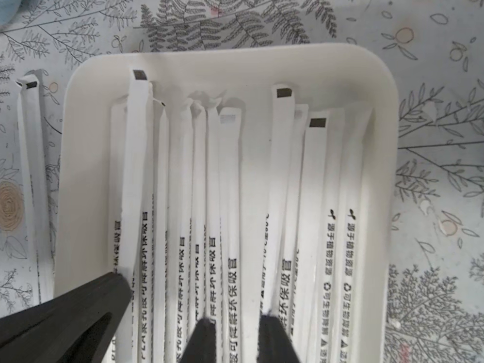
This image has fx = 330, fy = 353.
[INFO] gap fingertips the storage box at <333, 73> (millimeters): 126
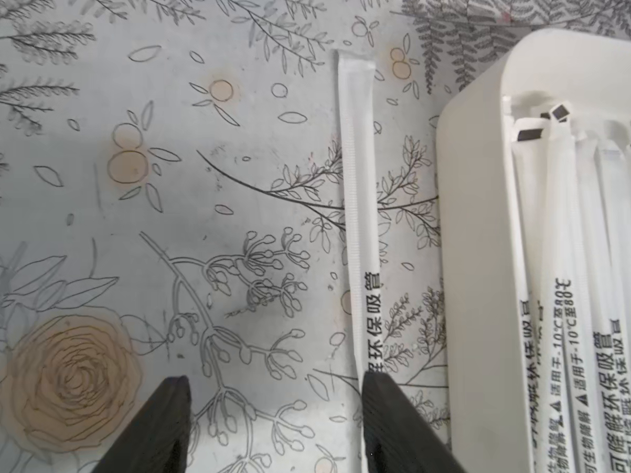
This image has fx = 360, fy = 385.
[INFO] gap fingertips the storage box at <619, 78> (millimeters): 179
